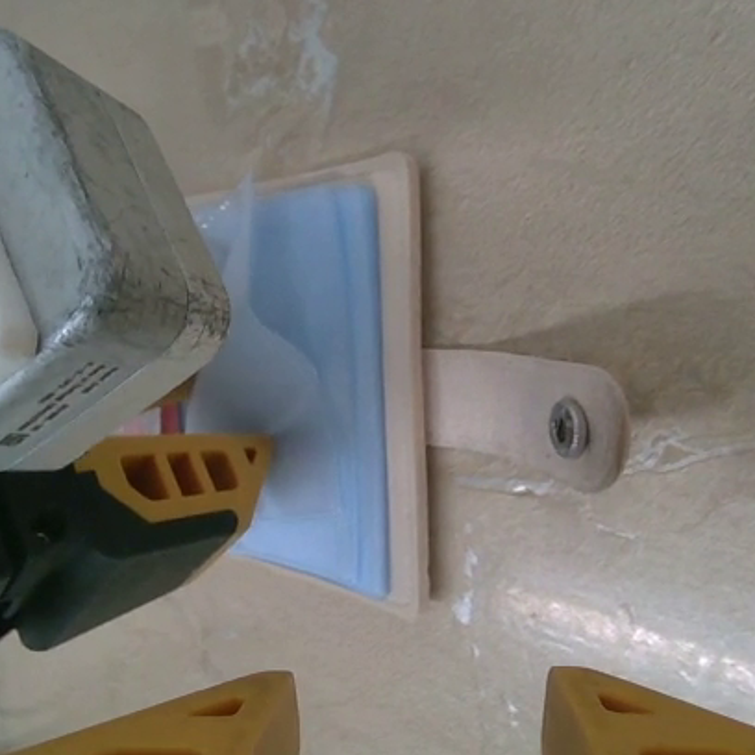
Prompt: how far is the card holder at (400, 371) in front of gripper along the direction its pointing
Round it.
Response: around 3in

